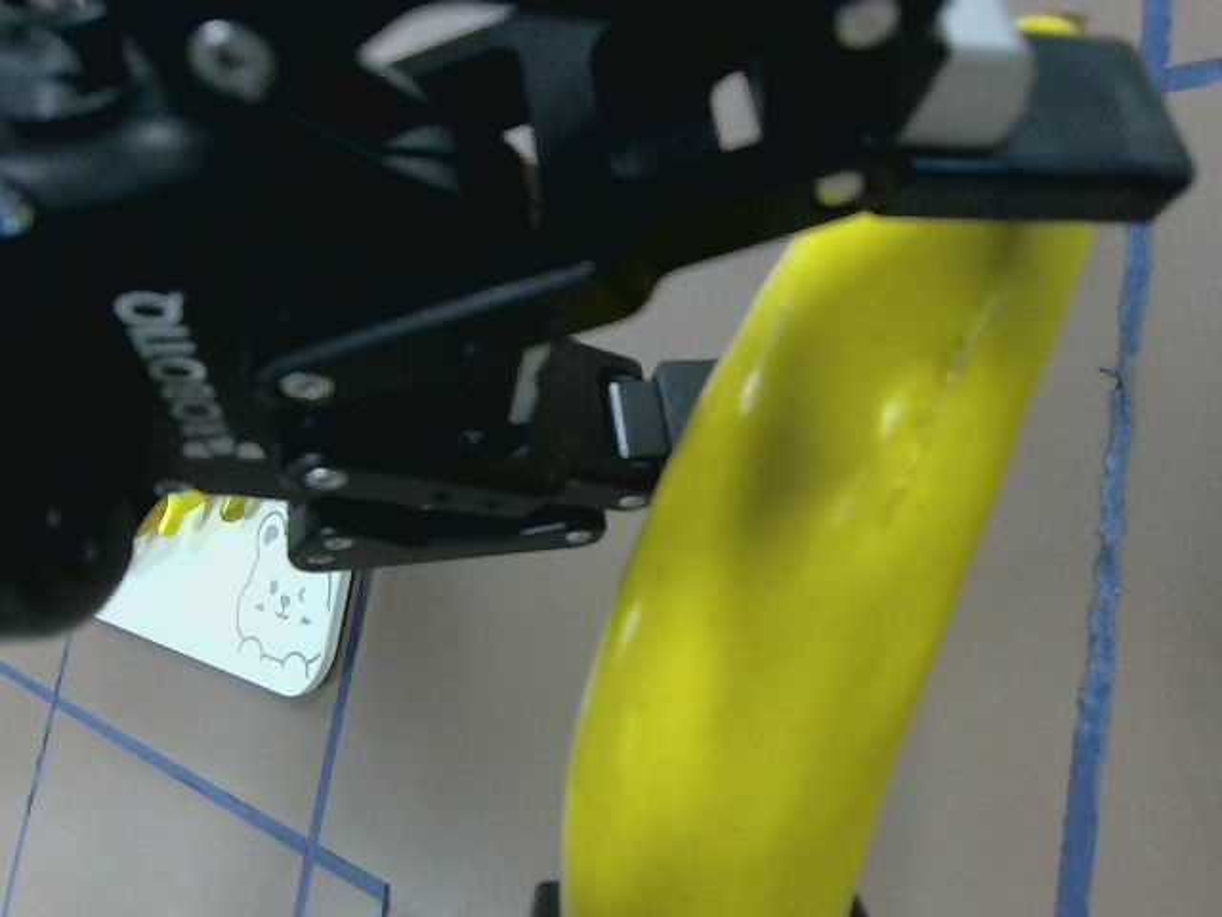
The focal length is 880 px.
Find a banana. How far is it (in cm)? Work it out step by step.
Position in the image: (799, 562)
Endpoints: (653, 508), (947, 615)
Apparent size = √((947 − 653)² + (615 − 508)²) = 313 px
Real size ≈ 4.2 cm
Distance from the camera = focal length × real size ÷ apparent size = 880 × 4.2 ÷ 313 = 11.8 cm
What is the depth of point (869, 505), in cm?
11.4
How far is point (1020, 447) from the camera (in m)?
0.324
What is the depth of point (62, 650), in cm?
77.9
